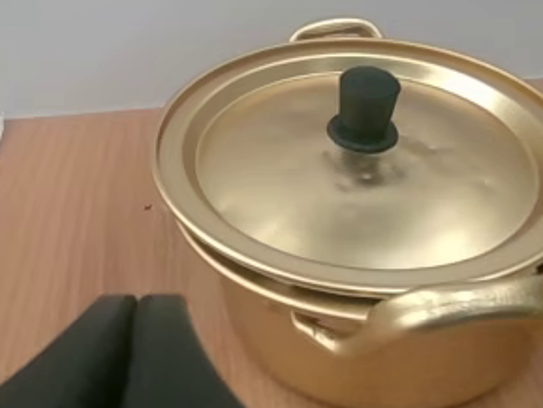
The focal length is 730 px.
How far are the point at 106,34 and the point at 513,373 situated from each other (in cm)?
31.3

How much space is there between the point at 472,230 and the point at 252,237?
7.5cm

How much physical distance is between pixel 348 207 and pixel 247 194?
0.039 m

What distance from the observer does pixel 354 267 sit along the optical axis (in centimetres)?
24.2

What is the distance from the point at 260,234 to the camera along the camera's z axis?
26.0 centimetres

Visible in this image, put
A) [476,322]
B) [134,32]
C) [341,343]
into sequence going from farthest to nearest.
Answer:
[134,32], [341,343], [476,322]

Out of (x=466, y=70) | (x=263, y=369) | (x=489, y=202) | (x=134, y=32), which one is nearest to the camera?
(x=489, y=202)

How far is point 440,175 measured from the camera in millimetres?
278

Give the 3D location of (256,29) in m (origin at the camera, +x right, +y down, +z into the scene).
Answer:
(-0.010, -0.112, 0.465)

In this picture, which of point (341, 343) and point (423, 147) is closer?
point (341, 343)

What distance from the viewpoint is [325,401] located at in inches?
10.97

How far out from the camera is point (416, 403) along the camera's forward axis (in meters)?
0.269

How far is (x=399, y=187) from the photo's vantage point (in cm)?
27.1

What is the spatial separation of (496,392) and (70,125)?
318 millimetres

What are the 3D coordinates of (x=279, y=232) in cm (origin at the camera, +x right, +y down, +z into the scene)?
(0.2, 1.0, 25.9)

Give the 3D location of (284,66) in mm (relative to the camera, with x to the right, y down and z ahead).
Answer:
(6, -63, 333)

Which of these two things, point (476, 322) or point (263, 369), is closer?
point (476, 322)

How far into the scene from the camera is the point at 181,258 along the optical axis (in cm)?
36.3

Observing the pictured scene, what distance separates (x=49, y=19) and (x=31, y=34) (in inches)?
0.66

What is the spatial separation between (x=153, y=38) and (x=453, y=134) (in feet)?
0.764

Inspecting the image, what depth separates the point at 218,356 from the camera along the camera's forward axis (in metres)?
0.307

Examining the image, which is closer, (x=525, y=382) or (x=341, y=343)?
(x=341, y=343)

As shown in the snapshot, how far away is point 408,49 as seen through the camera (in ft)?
1.142
